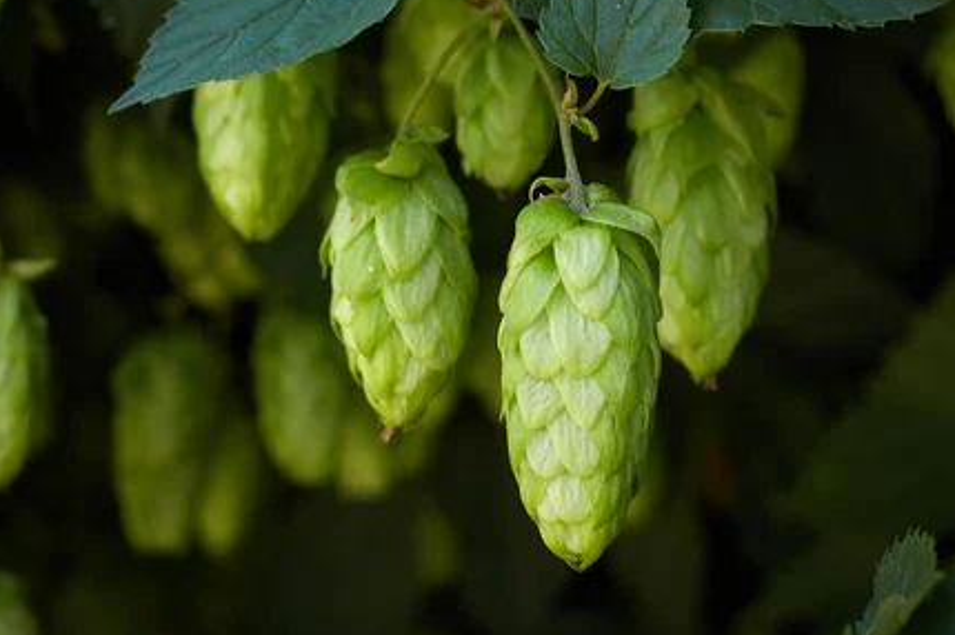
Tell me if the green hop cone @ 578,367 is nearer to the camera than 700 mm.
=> Yes
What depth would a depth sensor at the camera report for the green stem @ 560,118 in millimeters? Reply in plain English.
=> Approximately 314 mm.
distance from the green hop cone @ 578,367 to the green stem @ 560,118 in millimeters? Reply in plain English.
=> They're about 39 mm apart.
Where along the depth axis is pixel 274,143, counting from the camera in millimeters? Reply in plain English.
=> Roughly 354 mm.
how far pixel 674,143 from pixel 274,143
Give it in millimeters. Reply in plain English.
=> It comes to 60 mm.
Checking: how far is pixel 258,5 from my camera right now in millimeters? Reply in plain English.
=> Depth: 329 mm.
